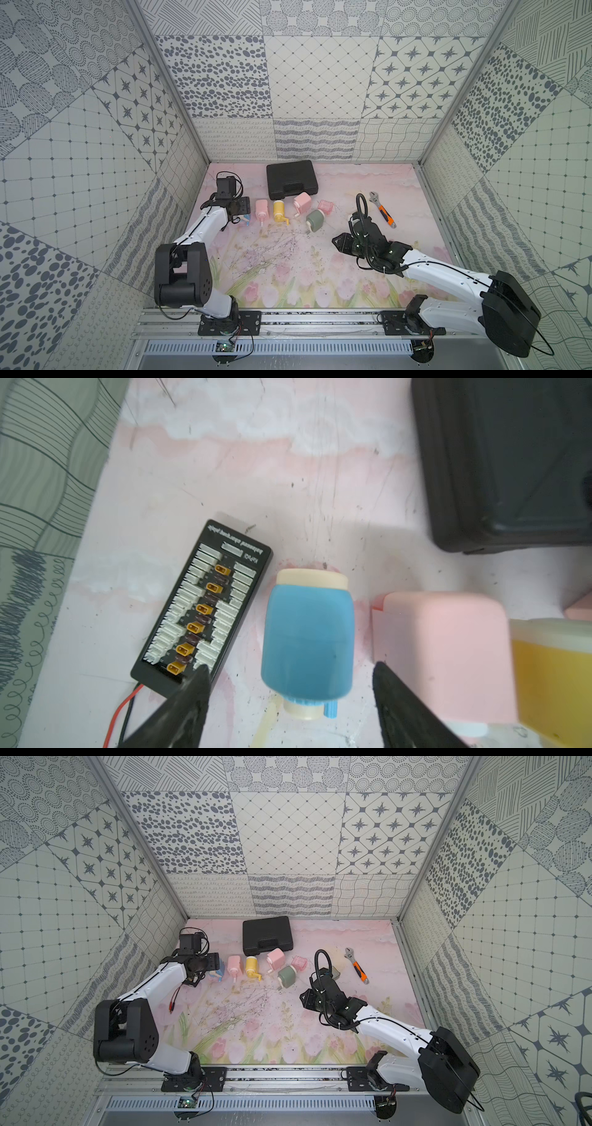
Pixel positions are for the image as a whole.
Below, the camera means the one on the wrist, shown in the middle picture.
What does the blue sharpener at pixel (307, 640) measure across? The span of the blue sharpener at pixel (307, 640) from edge to edge is 51 millimeters.
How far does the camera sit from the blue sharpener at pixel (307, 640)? The depth at the blue sharpener at pixel (307, 640) is 111 millimeters.
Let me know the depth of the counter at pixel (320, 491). The distance from the camera to the counter at pixel (320, 491) comes out to 215 millimeters.
